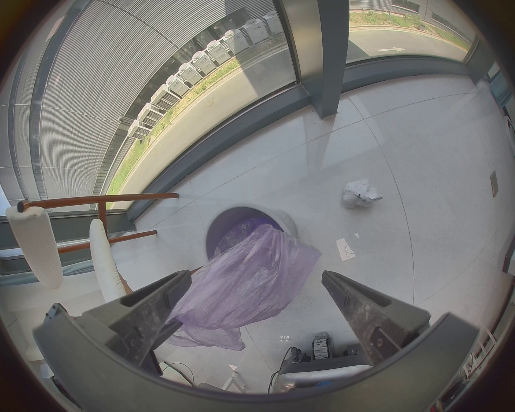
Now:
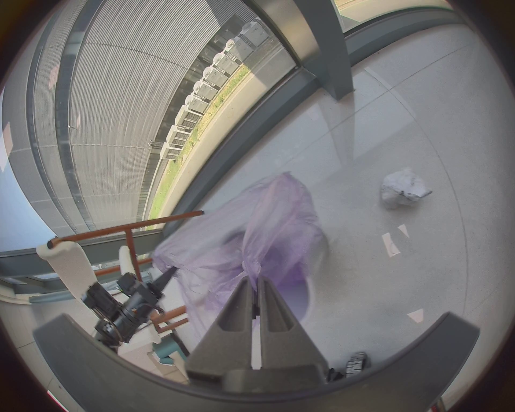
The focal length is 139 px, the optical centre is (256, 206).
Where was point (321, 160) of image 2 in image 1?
[297, 164]
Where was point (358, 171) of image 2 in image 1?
[325, 177]
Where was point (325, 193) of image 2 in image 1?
[297, 190]
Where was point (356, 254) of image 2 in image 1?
[317, 242]
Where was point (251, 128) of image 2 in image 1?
[242, 124]
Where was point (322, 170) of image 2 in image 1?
[296, 171]
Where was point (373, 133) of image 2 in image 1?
[341, 150]
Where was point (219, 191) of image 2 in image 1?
[198, 178]
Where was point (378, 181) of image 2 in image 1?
[339, 187]
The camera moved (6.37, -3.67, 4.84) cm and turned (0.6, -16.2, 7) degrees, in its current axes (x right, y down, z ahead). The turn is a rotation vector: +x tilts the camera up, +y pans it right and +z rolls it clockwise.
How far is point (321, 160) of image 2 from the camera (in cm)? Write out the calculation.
Match in image 1: (297, 164)
Lens distortion: too large to triangulate
Depth ≈ 35.8 cm
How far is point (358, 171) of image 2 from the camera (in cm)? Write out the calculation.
Match in image 1: (325, 177)
Lens distortion: too large to triangulate
Depth ≈ 30.2 cm
